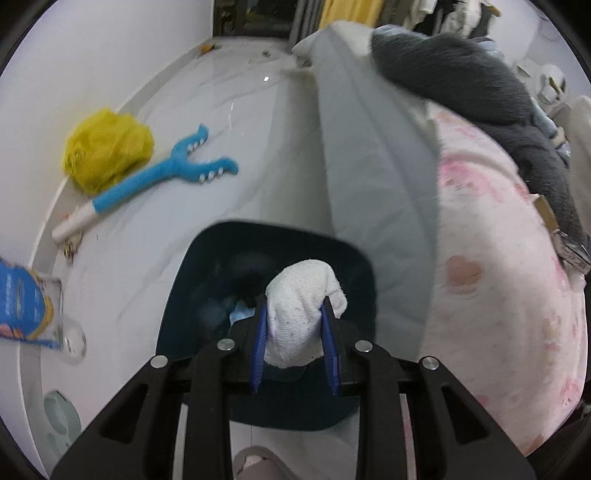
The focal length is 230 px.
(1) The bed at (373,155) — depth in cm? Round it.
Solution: 27 centimetres
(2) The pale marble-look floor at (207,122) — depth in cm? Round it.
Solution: 77 centimetres
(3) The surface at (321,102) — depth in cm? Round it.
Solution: 55 centimetres
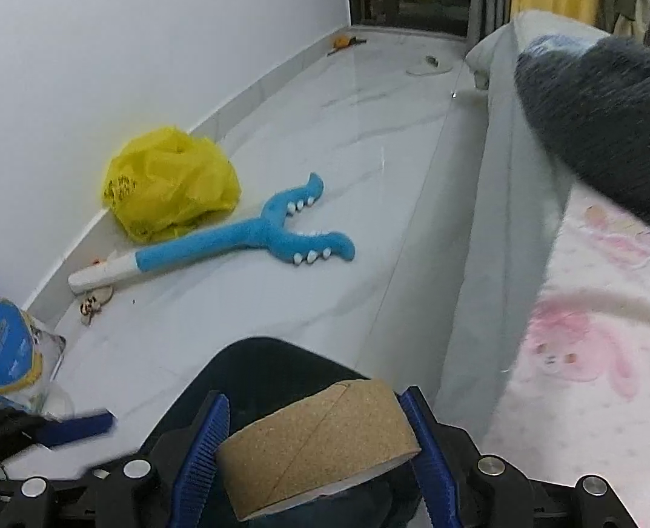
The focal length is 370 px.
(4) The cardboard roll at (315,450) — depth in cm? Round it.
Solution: 8 centimetres
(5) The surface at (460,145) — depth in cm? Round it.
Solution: 104 centimetres
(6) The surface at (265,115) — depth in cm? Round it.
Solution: 127 centimetres
